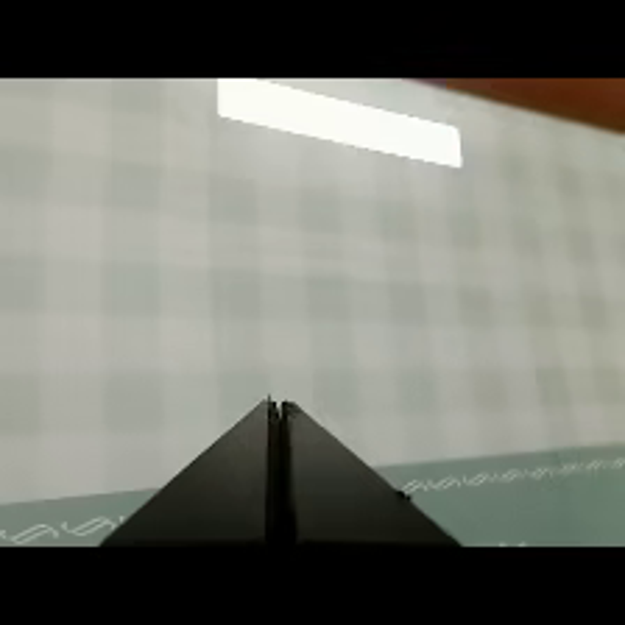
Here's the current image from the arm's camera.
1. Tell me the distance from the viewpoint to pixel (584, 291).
Roughly 688 millimeters.
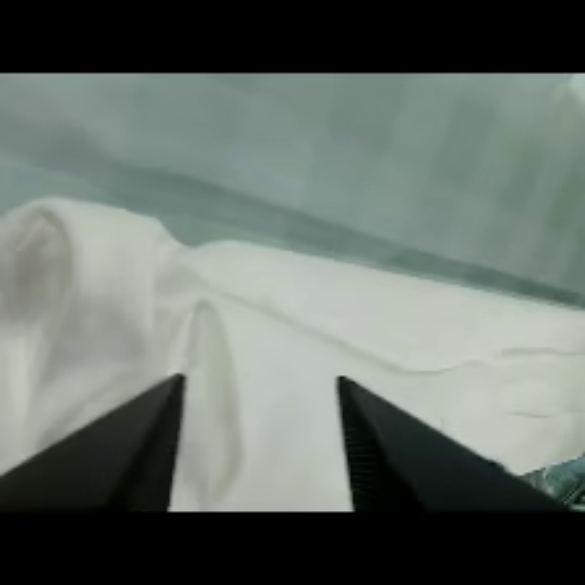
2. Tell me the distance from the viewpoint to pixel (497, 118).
Roughly 310 millimeters.
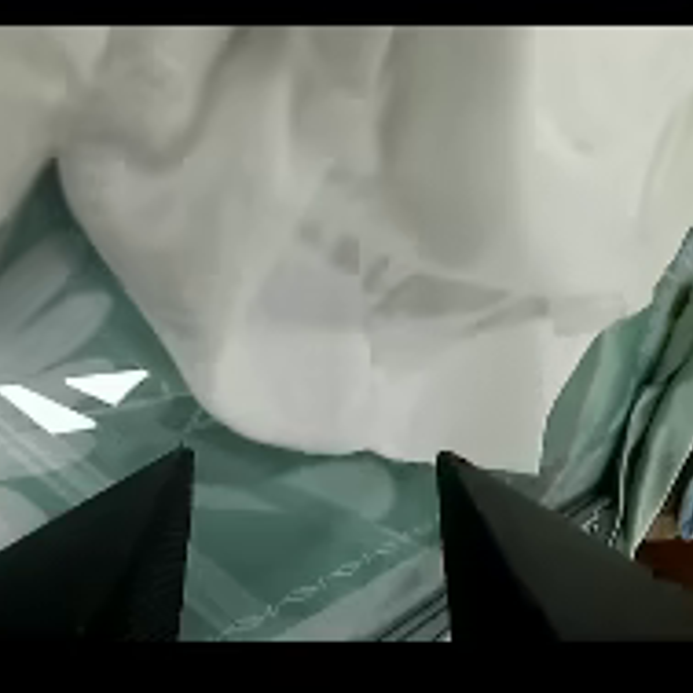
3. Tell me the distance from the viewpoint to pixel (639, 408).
Roughly 720 millimeters.
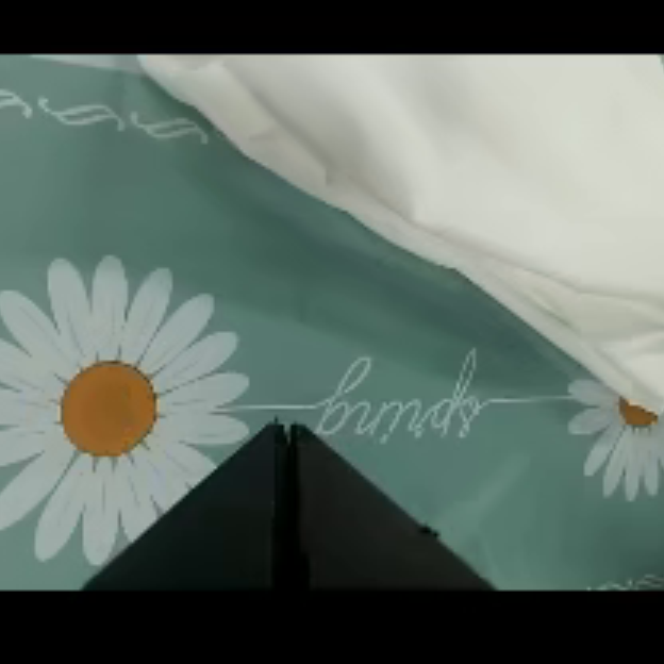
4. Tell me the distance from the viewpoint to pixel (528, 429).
Roughly 423 millimeters.
